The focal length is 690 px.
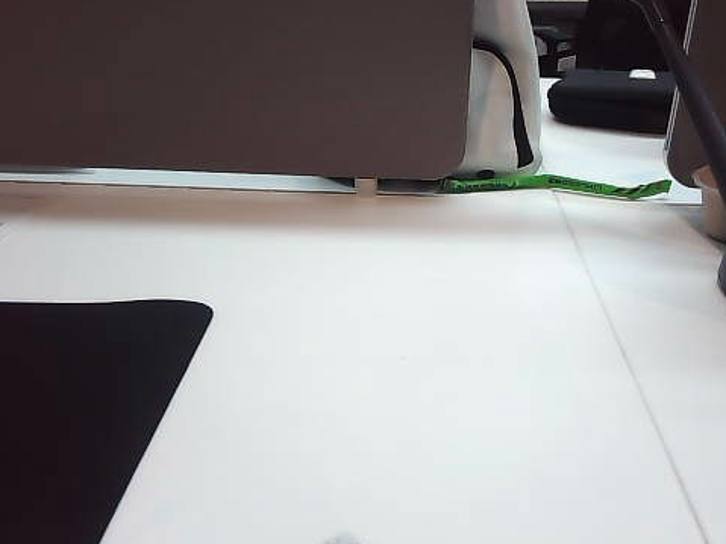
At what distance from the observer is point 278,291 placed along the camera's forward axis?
528 mm

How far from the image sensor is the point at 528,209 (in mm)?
681

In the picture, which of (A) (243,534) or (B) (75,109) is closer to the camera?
(A) (243,534)

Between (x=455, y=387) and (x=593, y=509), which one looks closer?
(x=593, y=509)

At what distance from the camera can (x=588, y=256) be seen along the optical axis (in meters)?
0.582

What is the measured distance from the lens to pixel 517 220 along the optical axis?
2.152 feet

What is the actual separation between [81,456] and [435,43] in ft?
1.540

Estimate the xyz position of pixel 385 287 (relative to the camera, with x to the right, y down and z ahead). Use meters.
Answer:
(0.018, 0.012, 0.532)

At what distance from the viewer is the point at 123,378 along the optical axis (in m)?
0.422

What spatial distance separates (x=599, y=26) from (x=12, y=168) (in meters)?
2.962

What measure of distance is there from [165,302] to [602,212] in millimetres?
424

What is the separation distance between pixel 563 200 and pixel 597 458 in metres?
0.405

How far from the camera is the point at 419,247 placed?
0.601 m

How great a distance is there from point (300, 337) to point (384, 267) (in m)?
0.124

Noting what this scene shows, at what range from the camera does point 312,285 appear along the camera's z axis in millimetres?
535

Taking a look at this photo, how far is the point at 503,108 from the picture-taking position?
0.724 meters

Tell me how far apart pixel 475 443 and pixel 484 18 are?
49.0cm

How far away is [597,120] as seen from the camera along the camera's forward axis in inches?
38.77

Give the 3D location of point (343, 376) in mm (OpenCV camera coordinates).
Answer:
(-12, 64, 423)

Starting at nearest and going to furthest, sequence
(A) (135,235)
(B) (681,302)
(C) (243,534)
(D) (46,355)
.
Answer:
(C) (243,534) < (D) (46,355) < (B) (681,302) < (A) (135,235)

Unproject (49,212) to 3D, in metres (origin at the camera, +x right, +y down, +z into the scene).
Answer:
(-0.296, -0.056, 0.676)

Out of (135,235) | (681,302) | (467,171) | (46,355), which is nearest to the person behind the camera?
(46,355)
